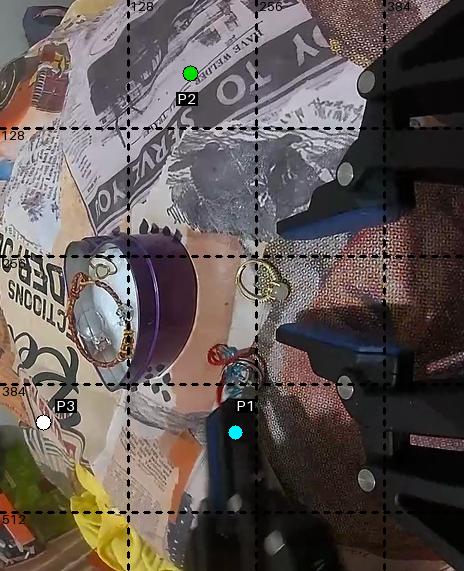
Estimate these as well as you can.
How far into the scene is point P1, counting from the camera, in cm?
roughly 11.6 cm

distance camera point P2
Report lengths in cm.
roughly 13.7 cm

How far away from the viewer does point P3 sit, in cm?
roughly 44.2 cm

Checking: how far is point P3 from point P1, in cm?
roughly 50.4 cm

